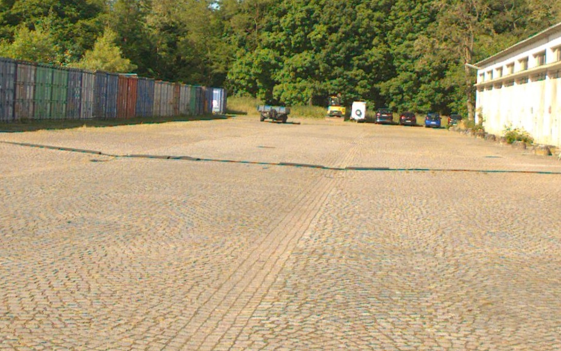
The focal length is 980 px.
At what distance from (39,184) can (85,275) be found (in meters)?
8.57

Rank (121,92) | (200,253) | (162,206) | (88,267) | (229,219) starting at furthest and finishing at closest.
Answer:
1. (121,92)
2. (162,206)
3. (229,219)
4. (200,253)
5. (88,267)

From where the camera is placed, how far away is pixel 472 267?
9900 mm

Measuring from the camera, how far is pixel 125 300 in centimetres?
739

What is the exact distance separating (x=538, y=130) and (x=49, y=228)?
46053 millimetres

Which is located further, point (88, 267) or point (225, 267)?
point (225, 267)

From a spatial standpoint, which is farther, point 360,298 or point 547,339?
point 360,298

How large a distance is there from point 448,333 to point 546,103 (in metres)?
45.9

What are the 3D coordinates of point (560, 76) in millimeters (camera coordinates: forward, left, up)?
(47943, -13613, 4610)

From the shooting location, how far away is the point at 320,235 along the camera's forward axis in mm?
11911

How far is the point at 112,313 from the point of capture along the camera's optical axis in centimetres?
696

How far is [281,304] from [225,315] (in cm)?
55

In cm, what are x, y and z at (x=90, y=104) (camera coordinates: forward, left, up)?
(5202, 1013, 358)

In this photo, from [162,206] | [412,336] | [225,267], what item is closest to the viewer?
[412,336]

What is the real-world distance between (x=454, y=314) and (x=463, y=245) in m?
4.19

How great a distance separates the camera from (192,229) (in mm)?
11798

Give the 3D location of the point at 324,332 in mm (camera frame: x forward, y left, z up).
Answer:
(6824, -298, -1021)

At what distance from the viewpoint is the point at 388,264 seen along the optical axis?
9848 millimetres

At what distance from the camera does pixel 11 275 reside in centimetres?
805

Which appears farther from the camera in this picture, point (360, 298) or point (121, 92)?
point (121, 92)

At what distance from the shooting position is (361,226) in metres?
13.1

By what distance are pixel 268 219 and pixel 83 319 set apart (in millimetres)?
6638

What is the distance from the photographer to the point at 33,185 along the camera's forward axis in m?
16.1
